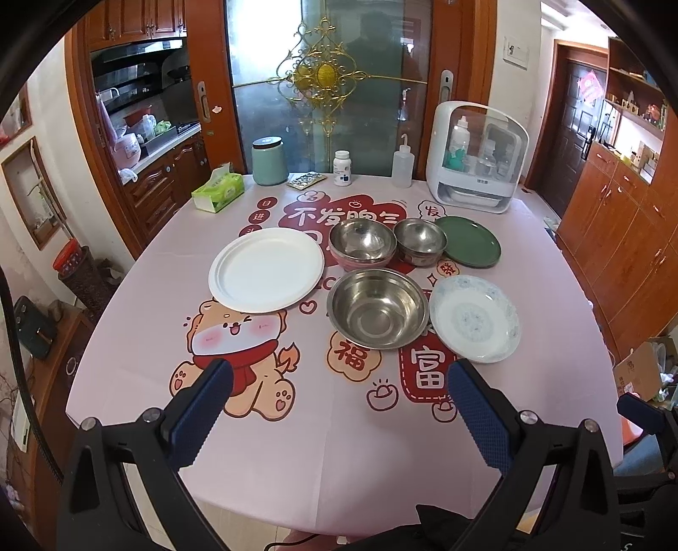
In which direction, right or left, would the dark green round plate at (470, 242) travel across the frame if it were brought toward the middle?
left
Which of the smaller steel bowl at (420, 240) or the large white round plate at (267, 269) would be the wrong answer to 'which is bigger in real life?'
the smaller steel bowl
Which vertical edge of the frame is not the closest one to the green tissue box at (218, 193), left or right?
right
